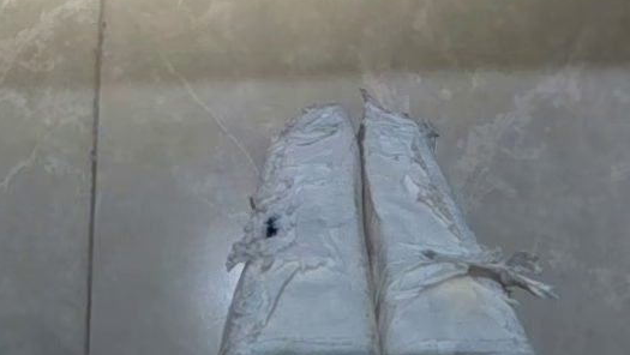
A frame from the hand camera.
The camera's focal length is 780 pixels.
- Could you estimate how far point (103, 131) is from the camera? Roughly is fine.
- 27 inches
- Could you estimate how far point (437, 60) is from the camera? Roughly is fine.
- 28 inches
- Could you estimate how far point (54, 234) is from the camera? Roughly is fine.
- 26 inches
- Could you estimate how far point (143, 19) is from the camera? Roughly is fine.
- 28 inches
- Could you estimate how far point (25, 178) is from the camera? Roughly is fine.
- 27 inches
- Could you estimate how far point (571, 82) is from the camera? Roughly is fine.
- 28 inches
